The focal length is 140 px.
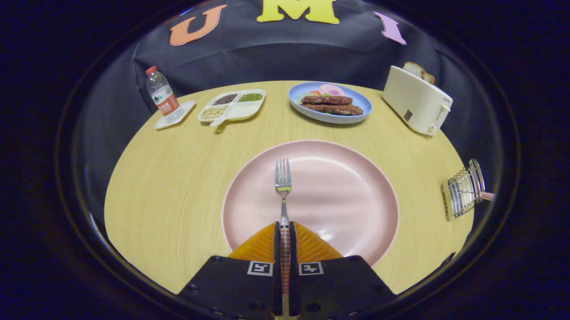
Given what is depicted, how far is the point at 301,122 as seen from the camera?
28.2 cm

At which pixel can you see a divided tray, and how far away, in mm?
(232, 113), 282 mm

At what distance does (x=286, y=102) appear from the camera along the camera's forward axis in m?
0.336

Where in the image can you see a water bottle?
(161, 92)

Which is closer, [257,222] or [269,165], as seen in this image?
[257,222]

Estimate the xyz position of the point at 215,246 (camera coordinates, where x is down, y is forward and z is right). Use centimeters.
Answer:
(11.6, 12.6, -8.9)

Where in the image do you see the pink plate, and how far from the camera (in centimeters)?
(348, 195), 16.8 centimeters

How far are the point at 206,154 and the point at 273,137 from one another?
0.127 metres

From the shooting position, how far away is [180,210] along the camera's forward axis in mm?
154

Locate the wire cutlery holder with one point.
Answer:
(463,190)

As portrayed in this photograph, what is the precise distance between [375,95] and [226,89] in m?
0.551

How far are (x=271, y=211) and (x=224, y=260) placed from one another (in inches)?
3.91

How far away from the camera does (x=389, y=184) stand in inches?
5.77

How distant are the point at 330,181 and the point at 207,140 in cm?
24.1

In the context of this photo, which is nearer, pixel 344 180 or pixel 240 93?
pixel 344 180

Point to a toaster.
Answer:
(416, 104)

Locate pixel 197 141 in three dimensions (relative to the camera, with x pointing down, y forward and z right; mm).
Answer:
(-51, 251, -191)

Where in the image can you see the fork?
[282,186]

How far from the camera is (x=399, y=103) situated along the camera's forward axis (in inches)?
11.10

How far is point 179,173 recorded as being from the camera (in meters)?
0.198

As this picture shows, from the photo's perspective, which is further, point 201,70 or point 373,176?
point 201,70

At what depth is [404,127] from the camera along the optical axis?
0.287m

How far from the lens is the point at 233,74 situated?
464 mm
